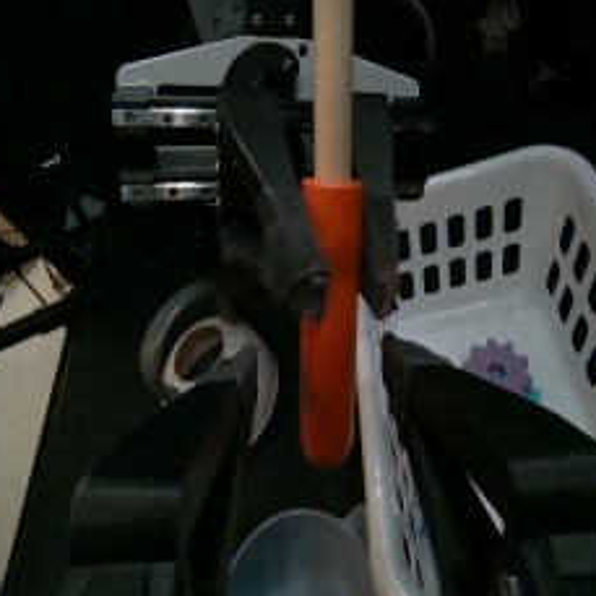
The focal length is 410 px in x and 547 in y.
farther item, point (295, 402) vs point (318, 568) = point (295, 402)
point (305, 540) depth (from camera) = 31 cm
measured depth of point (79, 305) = 59 cm
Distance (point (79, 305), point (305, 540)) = 44 cm
